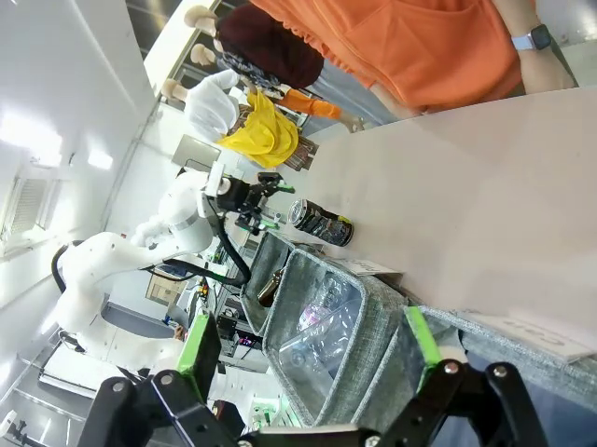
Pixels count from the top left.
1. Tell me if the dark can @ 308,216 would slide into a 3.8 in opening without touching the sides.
yes
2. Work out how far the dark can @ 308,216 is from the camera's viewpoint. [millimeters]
636 mm
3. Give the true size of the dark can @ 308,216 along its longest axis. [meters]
0.134 m
